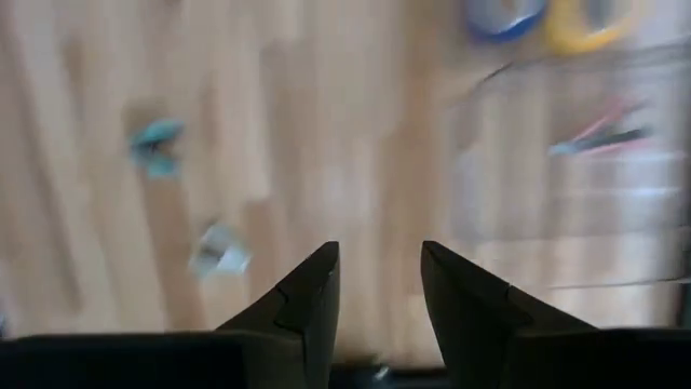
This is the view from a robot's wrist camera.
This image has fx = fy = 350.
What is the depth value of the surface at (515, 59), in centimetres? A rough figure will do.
I'd estimate 32 cm.
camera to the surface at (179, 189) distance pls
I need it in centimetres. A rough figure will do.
35 cm from the camera.
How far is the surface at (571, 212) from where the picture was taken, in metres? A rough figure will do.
It's 0.35 m away.
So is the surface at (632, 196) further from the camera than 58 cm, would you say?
no
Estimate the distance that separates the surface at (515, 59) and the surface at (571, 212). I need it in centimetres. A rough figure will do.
Around 16 cm.
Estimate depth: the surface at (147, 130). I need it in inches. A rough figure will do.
Around 13 in.
